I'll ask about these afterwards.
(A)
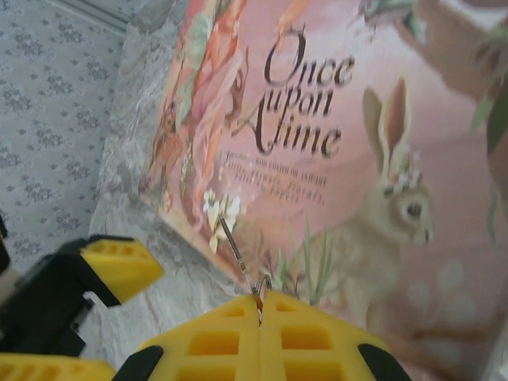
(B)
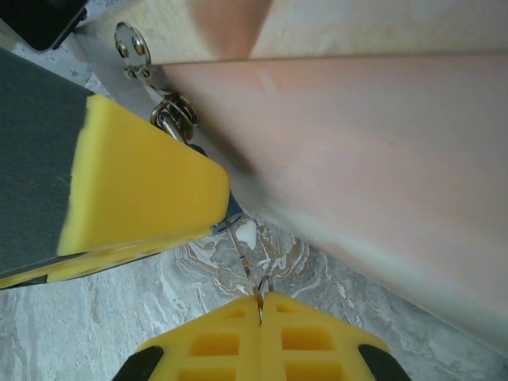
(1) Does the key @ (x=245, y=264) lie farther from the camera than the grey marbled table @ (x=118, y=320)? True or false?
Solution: false
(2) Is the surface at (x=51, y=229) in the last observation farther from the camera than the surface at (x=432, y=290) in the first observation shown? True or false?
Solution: false
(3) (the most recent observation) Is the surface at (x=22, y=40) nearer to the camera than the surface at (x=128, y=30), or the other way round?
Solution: the surface at (x=128, y=30)
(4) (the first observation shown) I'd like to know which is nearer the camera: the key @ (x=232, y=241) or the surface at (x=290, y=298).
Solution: the surface at (x=290, y=298)
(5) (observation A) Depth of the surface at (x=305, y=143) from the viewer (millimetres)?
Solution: approximately 133mm
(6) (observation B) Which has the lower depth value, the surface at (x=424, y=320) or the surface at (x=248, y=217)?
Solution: the surface at (x=424, y=320)
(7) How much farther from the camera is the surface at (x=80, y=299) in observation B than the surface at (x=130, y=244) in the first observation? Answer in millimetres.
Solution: 52mm
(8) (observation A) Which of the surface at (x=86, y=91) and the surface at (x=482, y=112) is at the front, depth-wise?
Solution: the surface at (x=482, y=112)
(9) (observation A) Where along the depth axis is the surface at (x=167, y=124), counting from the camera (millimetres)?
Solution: approximately 238mm
